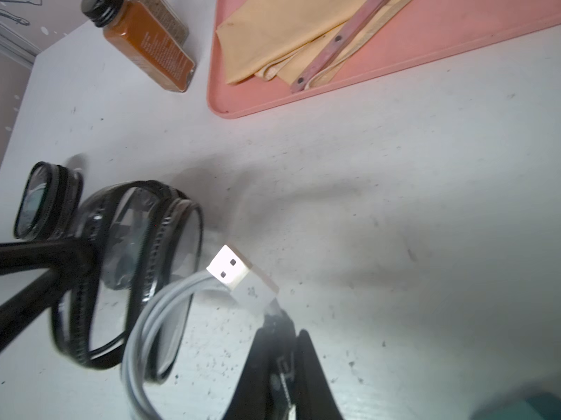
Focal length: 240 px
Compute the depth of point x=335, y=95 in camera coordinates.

21.4 centimeters

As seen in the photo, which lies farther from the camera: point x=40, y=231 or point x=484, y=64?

point x=40, y=231

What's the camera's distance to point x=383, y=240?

17.1 centimeters

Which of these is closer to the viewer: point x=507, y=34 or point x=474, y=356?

point x=474, y=356

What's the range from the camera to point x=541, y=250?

13.6 centimeters

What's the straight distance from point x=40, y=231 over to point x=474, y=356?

46.7 centimeters

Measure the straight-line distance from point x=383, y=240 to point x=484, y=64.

14.2 centimeters

